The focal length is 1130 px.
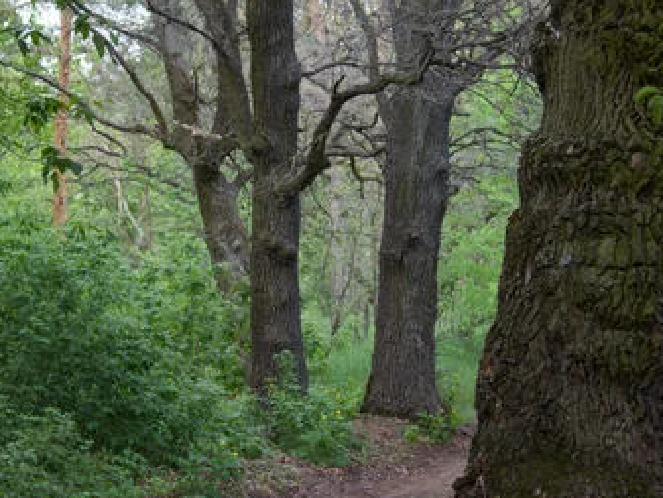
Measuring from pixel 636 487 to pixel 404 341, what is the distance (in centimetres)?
1179

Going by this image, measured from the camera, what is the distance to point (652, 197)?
5.71 meters

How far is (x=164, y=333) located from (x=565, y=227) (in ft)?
25.2

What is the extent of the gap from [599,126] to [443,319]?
1049 inches

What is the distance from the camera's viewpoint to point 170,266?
17376 mm

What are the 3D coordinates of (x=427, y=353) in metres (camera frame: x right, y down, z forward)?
(1.49, 1.61, 17.48)

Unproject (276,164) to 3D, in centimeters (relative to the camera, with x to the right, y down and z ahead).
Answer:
(-71, -110, 1460)

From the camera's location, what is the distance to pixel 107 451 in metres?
11.2

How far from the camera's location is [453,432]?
1697 cm

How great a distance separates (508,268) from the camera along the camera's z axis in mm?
6098

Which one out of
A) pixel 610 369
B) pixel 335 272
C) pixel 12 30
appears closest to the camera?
pixel 610 369

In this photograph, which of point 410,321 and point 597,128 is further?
point 410,321

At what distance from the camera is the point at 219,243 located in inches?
734

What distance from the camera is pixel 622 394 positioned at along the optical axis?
18.6 ft

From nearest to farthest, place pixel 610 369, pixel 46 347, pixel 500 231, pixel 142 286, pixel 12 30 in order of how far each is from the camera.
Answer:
1. pixel 610 369
2. pixel 12 30
3. pixel 46 347
4. pixel 142 286
5. pixel 500 231

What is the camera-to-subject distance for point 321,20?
27.7 meters

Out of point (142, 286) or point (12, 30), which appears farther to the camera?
point (142, 286)

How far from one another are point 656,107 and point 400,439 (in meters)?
12.7

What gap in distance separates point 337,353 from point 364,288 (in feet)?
37.2

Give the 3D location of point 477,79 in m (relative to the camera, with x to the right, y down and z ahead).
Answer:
(1.85, -2.16, 14.48)

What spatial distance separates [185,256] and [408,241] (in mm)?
3631

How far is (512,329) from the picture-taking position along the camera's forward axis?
19.5 ft

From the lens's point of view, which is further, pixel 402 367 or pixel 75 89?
pixel 75 89
